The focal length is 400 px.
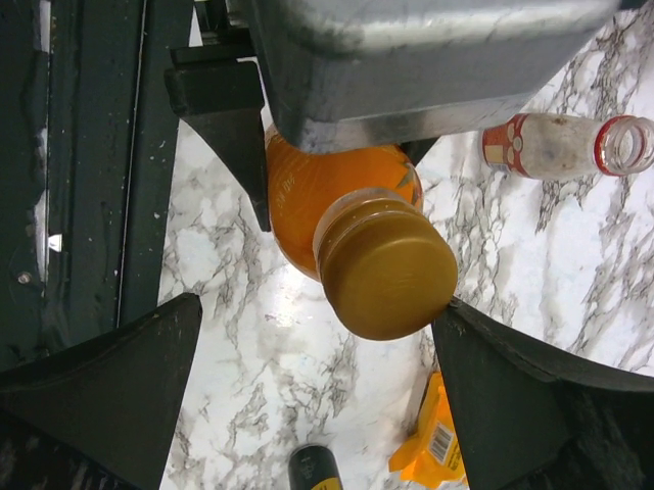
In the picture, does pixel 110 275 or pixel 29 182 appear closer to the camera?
pixel 29 182

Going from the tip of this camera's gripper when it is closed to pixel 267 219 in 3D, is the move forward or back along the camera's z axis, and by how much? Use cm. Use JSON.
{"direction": "forward", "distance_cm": 4.1}

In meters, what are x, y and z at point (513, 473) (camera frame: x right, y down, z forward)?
(0.038, 0.046, 0.081)

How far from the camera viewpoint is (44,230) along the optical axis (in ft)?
1.135

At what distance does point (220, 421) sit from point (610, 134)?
44.4cm

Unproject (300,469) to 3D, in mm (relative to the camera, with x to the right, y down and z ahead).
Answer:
(-32, 245, 440)

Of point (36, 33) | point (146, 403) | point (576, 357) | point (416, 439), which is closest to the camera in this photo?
point (576, 357)

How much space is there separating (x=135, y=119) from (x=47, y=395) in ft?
1.049

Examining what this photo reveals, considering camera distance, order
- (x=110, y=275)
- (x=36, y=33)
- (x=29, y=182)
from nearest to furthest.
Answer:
1. (x=36, y=33)
2. (x=29, y=182)
3. (x=110, y=275)

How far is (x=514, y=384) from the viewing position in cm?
7.9

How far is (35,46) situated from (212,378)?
1.085 ft

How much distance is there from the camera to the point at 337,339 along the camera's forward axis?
0.433 meters

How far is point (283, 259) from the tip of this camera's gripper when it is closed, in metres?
0.249

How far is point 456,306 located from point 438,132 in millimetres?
71

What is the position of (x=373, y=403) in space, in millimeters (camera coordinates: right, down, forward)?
(51, 184, 469)

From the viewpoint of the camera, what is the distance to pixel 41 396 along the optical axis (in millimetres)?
68

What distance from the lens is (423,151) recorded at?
171mm

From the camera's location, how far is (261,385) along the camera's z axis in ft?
1.427

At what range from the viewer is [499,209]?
418 millimetres

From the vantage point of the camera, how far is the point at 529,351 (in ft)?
0.282

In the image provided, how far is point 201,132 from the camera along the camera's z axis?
0.386ft

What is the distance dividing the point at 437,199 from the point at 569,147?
134 mm

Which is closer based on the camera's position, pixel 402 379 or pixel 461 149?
pixel 461 149

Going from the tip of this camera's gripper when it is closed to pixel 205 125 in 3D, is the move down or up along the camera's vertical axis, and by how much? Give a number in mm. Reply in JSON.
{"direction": "up", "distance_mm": 54}

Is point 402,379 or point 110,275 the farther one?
point 402,379

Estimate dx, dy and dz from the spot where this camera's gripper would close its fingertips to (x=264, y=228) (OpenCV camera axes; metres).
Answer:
(-0.026, -0.029, 0.050)
